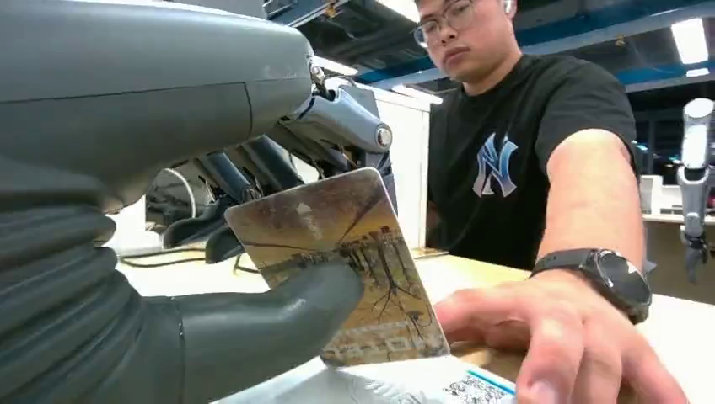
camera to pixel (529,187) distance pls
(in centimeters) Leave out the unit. 60.1
